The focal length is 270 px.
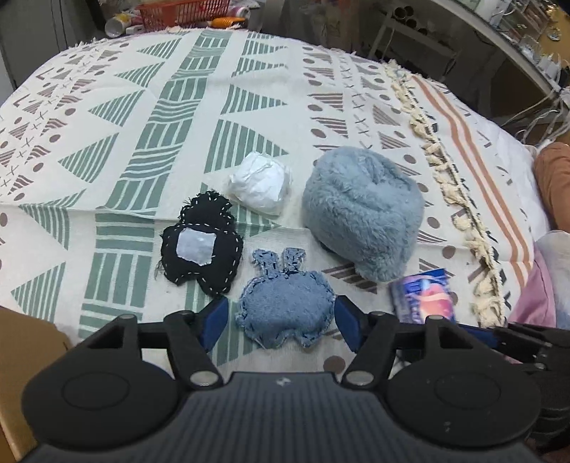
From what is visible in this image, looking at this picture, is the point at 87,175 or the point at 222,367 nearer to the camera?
the point at 222,367

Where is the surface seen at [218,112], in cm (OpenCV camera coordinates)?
(-6.8, -13.2, 25.2)

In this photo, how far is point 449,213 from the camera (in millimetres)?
252

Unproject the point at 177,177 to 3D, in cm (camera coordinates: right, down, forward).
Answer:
(-8.6, -4.9, 20.2)

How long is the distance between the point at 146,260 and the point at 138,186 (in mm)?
69

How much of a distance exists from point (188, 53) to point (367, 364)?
43.5 centimetres

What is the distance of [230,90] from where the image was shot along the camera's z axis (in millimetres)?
275

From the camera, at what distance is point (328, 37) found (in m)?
0.605

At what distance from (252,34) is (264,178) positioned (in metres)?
0.375

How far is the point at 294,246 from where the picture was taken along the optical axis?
19.5 centimetres

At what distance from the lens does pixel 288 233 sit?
7.74 inches

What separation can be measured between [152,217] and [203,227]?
0.153 ft

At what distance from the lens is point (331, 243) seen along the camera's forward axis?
0.575 feet

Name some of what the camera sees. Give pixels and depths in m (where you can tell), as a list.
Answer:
- fluffy grey-blue plush (360, 210): 0.146 m
- orange basket (185, 12)
- patterned cloth (213, 106): 0.257 m
- tasselled cream fringe (449, 177): 0.283 m

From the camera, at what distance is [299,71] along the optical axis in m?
0.321

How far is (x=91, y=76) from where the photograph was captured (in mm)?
267

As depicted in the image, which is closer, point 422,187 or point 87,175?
point 87,175

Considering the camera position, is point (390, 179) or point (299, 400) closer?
point (299, 400)
